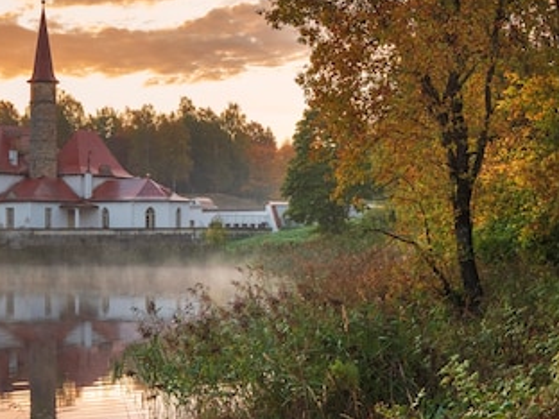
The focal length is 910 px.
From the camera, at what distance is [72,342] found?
21.7 m

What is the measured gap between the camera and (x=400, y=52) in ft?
43.9

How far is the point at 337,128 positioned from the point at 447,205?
2652mm

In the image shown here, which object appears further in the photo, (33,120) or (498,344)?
(33,120)

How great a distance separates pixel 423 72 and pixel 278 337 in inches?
182

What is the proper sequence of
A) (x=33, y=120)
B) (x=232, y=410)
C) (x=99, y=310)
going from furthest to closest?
(x=33, y=120) > (x=99, y=310) > (x=232, y=410)

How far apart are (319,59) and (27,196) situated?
57.0 m

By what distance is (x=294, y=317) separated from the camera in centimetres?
1287

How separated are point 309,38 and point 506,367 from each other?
6.29 m

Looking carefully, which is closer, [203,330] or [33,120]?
[203,330]

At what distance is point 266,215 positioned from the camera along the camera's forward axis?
75175 mm

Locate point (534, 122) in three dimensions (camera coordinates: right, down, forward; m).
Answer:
(4.54, -1.54, 16.45)

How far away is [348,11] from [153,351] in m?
6.14

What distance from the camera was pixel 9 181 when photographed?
2770 inches

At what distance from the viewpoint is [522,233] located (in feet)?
55.9

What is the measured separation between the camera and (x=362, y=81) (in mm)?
13822

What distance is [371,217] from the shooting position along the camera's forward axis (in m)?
36.0

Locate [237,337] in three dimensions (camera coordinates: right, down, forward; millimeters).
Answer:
(-611, 1859, 13146)

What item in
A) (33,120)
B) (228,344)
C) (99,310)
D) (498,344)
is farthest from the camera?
(33,120)

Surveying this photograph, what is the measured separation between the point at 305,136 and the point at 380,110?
133ft

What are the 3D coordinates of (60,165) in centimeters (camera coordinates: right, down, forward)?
(-1725, -345, 7133)

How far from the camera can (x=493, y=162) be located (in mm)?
15016

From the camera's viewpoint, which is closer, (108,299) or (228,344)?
(228,344)
